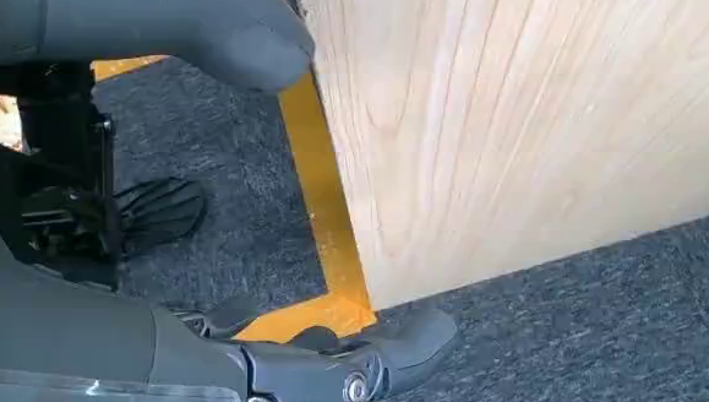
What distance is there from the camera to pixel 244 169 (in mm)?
854

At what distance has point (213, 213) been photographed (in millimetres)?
824

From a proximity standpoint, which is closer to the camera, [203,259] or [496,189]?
[496,189]

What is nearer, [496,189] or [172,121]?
[496,189]

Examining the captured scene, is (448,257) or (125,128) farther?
(125,128)

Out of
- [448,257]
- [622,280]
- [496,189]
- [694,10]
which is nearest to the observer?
[694,10]

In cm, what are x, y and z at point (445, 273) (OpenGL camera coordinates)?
(10.9, -8.8, -65.6)

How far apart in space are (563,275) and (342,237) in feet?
1.05

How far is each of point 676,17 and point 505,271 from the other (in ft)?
1.74

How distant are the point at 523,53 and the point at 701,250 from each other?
2.264 feet

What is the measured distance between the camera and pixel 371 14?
18.4 cm

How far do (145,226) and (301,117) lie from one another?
1.018 ft

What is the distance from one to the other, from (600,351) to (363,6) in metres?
0.69

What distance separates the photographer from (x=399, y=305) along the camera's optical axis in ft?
2.51

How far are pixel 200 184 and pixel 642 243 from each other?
666 mm

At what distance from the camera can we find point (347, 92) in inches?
8.90

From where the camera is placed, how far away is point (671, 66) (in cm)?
29.4

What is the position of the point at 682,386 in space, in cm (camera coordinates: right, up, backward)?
(42.1, -23.9, -71.1)

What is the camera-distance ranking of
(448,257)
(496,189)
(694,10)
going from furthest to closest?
1. (448,257)
2. (496,189)
3. (694,10)

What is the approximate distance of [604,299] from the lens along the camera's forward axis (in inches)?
29.60

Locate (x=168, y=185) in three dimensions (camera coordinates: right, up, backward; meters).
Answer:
(-0.301, 0.025, -0.834)

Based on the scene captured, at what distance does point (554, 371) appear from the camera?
719mm

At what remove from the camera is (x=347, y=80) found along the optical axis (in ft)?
0.71
